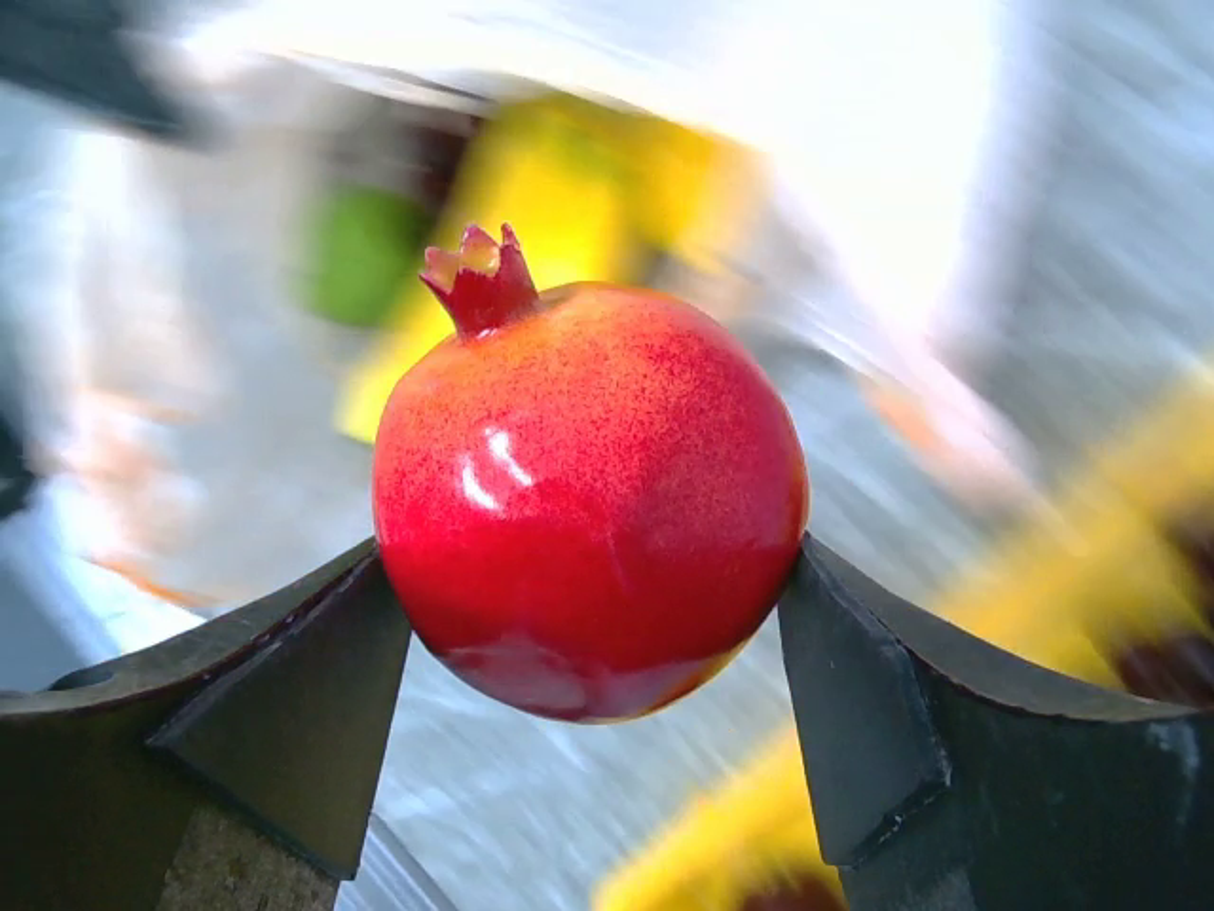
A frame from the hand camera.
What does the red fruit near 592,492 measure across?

6.9 centimetres

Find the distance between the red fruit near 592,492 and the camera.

10.1 centimetres

